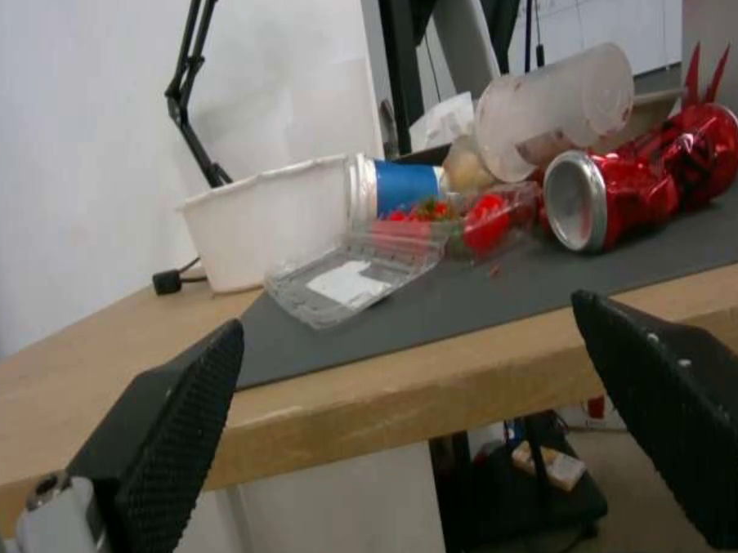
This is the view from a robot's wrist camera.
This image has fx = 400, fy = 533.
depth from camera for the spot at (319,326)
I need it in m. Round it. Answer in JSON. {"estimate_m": 0.27}
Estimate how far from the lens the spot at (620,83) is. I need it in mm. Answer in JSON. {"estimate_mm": 332}
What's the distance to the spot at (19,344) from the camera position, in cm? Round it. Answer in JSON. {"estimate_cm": 88}
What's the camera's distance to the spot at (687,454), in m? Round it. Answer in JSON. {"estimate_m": 0.08}
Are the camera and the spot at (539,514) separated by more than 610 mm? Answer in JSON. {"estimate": true}
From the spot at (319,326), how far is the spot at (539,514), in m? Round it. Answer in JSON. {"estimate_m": 1.01}
